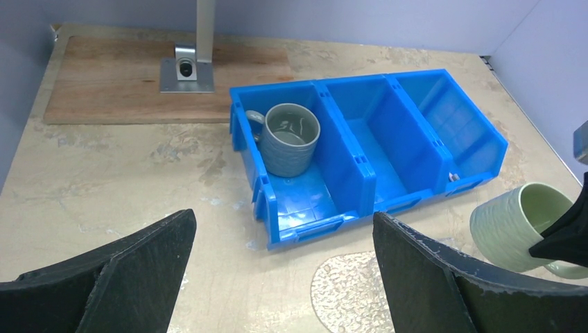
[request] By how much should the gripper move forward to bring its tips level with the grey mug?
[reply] about 246 millimetres
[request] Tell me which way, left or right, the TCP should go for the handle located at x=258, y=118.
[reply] left
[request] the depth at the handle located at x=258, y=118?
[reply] about 482 millimetres
